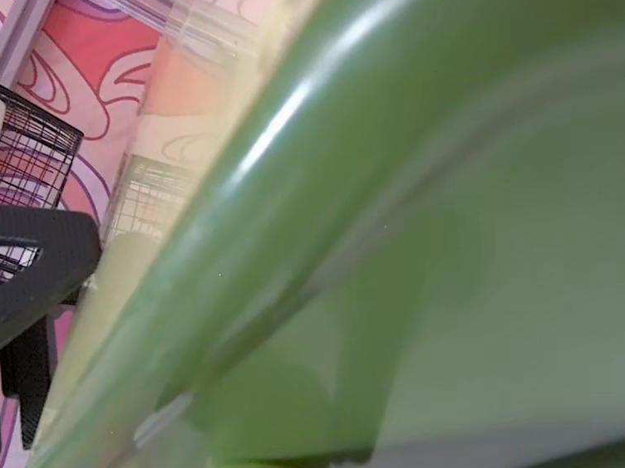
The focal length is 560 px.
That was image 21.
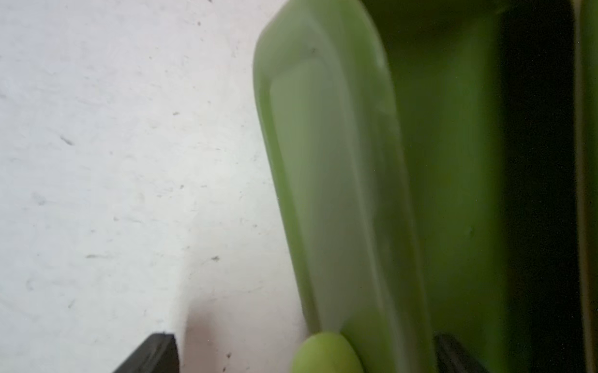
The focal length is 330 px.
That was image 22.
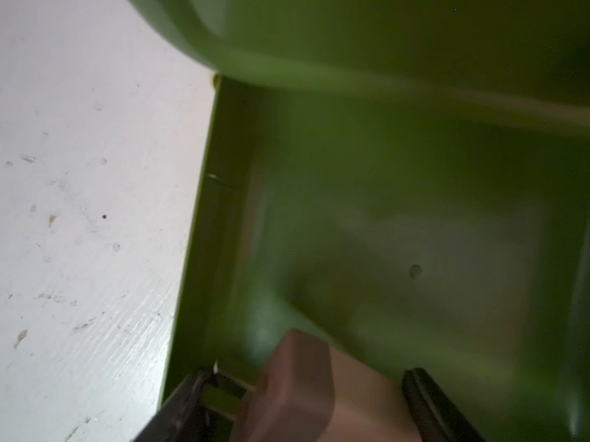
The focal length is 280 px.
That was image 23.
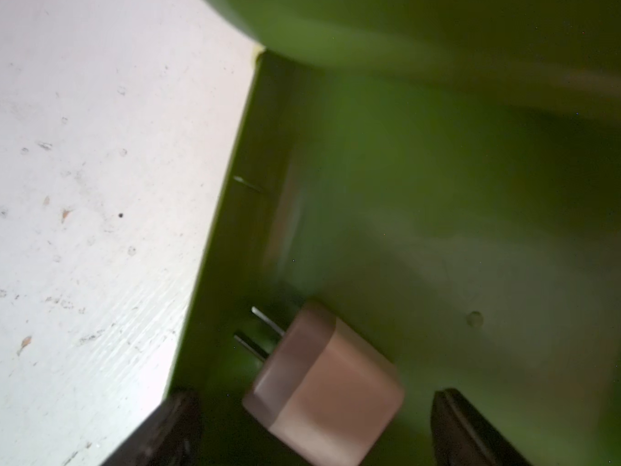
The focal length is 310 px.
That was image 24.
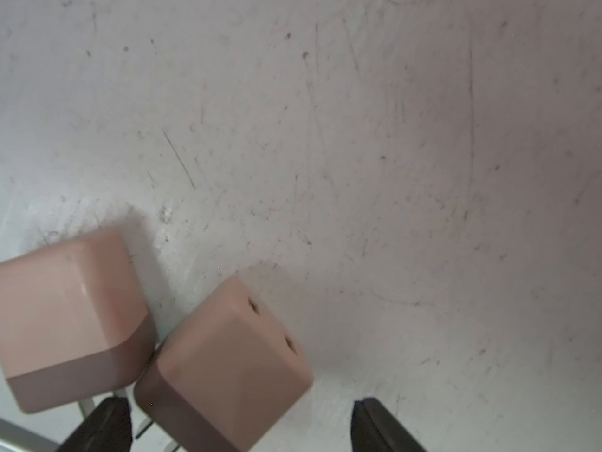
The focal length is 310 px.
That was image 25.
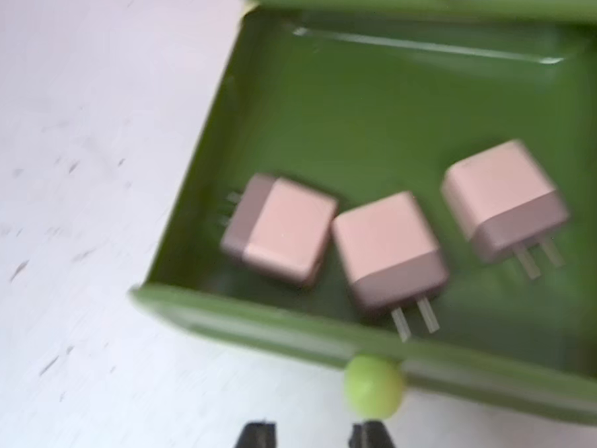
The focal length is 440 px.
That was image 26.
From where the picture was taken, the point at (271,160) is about 25.4 cm away.
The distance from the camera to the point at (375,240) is 20.3 cm.
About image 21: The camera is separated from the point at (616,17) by 3.9 cm.
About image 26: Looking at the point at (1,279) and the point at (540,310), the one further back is the point at (1,279).
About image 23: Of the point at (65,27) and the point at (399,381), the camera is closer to the point at (399,381).
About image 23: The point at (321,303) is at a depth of 13.4 cm.
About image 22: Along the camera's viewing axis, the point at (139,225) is 10.9 cm out.
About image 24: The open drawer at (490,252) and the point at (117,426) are 18.2 cm apart.
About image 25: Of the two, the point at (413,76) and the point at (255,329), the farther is the point at (413,76).
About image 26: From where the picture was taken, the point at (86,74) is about 30.5 cm away.
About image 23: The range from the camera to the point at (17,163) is 16.5 cm.
